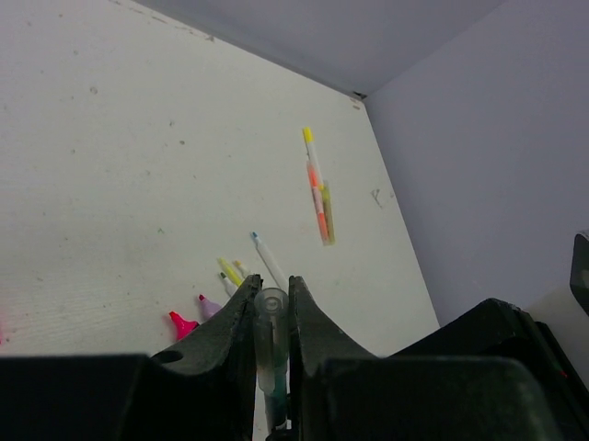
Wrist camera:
The depth at the surface at 41,276 is 295 mm.
Looking at the surface at 400,378 and the surface at 184,173, the camera sits closer to the surface at 400,378.
Of the surface at 414,361 and the surface at 31,142, nearest the camera position is the surface at 414,361.
The distance between the lens and the surface at 193,223 is 416 mm.
distance from the surface at 193,223 to the surface at 184,173 is roughly 65 mm
The estimated depth of the surface at 185,250 from the camera is 397 mm.
